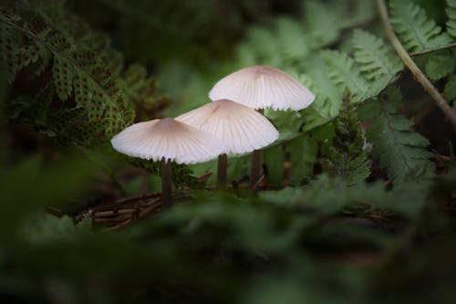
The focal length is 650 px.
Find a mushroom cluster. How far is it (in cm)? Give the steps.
Location: (217, 124)
Opposite edges: (129, 155), (305, 88)
Span in the image = √((305 − 129)² + (155 − 88)²) = 188 px
Actual span ≈ 5.4 cm
Distance = focal length × actual span ÷ span in the image = 650 × 5.4 ÷ 188 = 18.7 cm
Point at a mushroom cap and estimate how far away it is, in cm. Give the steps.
Location: (167, 141)
Opposite edges: (112, 138), (224, 147)
Span in the image = √((224 − 112)² + (147 − 138)²) = 112 px
Actual span ≈ 3.1 cm
Distance = focal length × actual span ÷ span in the image = 650 × 3.1 ÷ 112 = 18.0 cm
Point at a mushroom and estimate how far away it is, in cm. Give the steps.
Location: (262, 96)
Opposite edges: (222, 78), (304, 108)
Span in the image = √((304 − 222)² + (108 − 78)²) = 87 px
Actual span ≈ 2.7 cm
Distance = focal length × actual span ÷ span in the image = 650 × 2.7 ÷ 87 = 20.2 cm
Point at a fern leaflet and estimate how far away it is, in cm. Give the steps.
Location: (397, 141)
Opposite edges: (379, 99), (414, 179)
Span in the image = √((414 − 379)² + (179 − 99)²) = 87 px
Actual span ≈ 2.6 cm
Distance = focal length × actual span ÷ span in the image = 650 × 2.6 ÷ 87 = 19.4 cm
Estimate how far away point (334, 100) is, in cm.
22.2
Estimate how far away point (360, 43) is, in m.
0.22
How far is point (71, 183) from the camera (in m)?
0.13
